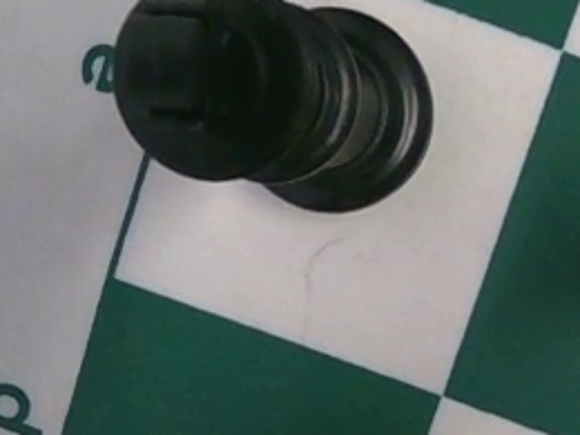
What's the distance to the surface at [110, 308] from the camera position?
10.8 centimeters
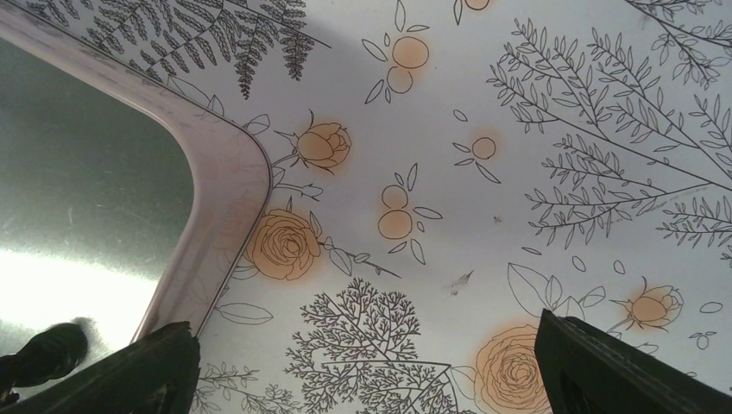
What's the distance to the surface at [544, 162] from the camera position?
13.5 centimeters
